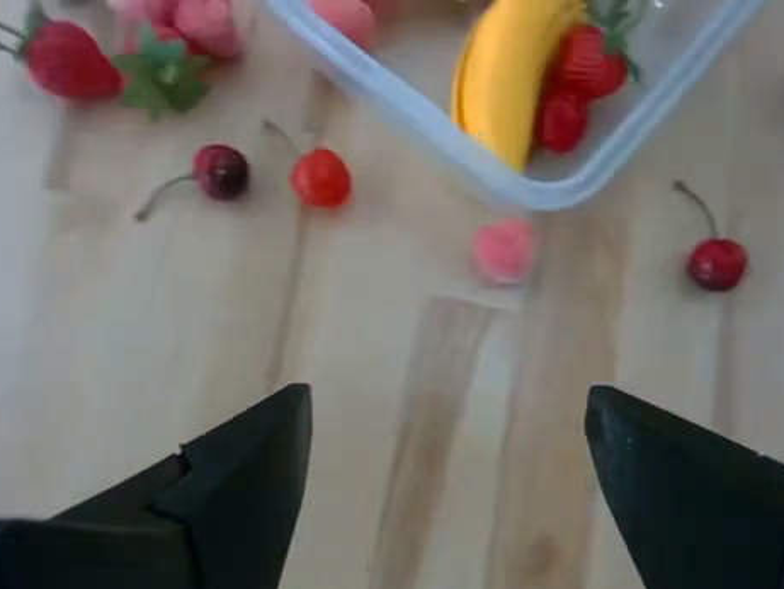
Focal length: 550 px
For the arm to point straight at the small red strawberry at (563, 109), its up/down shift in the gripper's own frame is 0.056 metres up.
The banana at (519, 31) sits 0.177 metres from the gripper's fingertips.
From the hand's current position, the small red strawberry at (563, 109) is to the right.
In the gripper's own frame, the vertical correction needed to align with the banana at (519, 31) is 0.086 metres up.
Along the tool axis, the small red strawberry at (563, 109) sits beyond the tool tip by 0.145 metres.
